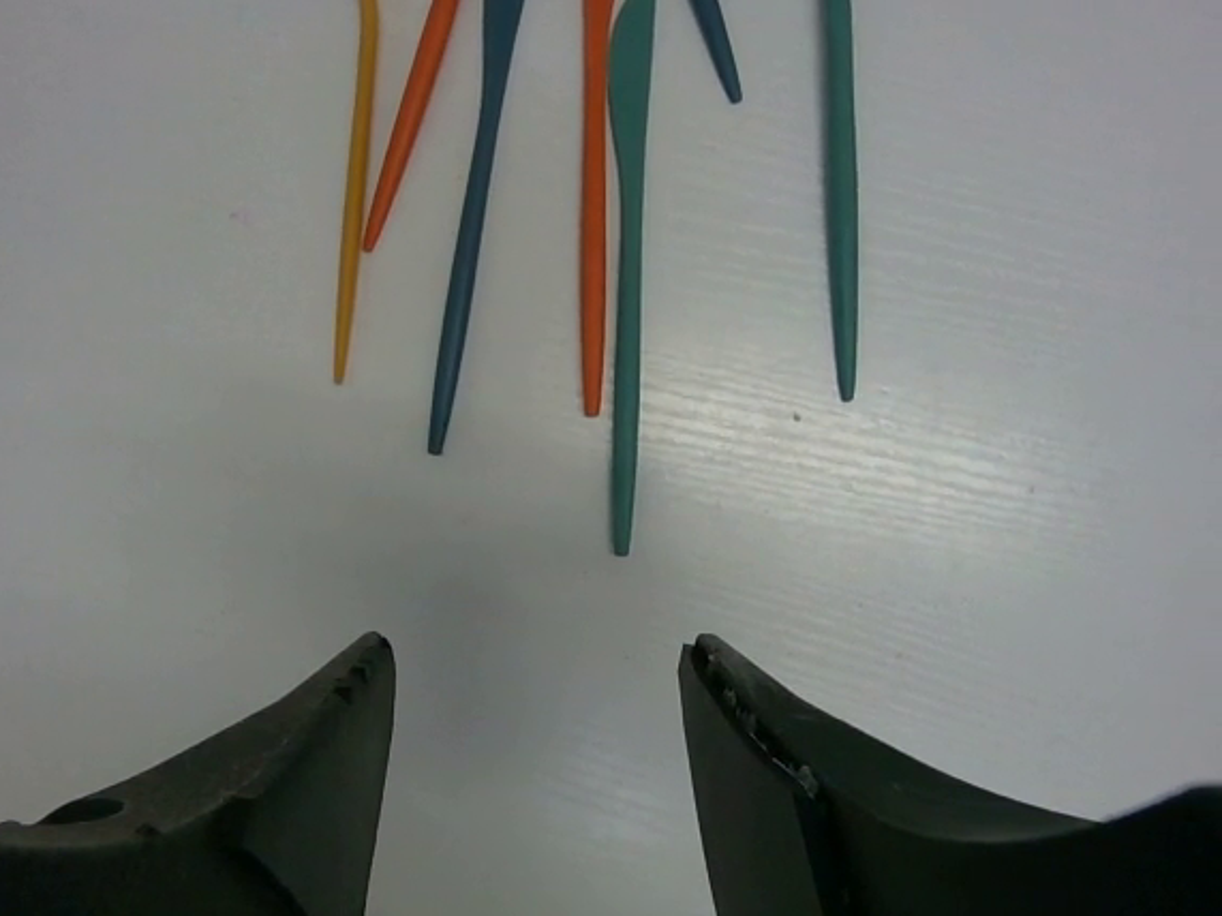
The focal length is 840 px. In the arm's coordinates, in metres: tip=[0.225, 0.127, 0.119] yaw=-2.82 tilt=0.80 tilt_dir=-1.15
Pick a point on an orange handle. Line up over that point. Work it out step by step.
Orange handle: pixel (416, 84)
Spot straight below the gripper: (582, 571)
Offset right in the picture ≈ -0.052 m
Offset up in the picture ≈ 0.160 m
Picture right, in the arm's axes = (cos(yaw), sin(yaw)) = (cos(-2.82), sin(-2.82)) = (-0.949, -0.316)
Picture up, in the arm's axes = (-sin(yaw), cos(yaw)) = (0.316, -0.949)
Move = offset right × picture right + offset up × picture up = -0.052 × (-0.949, -0.316) + 0.160 × (0.316, -0.949) = (0.100, -0.135) m
Target = tip + move = (0.225, 0.127) + (0.100, -0.135) = (0.325, -0.008) m
Length of the move = √(0.100² + (-0.135)²) = 0.168 m
Lined up to begin with (within 0.02 m)? 0.168 ≥ 0.02, so no
